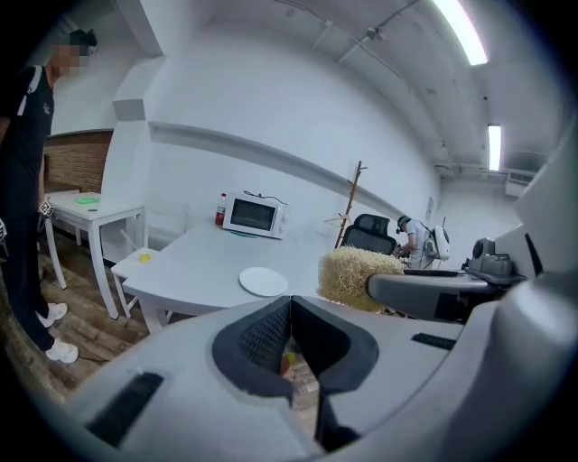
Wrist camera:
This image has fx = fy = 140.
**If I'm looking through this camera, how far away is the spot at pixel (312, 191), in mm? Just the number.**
1456

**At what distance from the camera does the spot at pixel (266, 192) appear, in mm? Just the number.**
1304

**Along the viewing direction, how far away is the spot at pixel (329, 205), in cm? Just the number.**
156.1

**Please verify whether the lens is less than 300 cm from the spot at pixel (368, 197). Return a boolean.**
True

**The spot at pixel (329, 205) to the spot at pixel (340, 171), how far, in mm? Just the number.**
403

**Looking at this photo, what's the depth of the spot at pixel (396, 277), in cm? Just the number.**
8.7

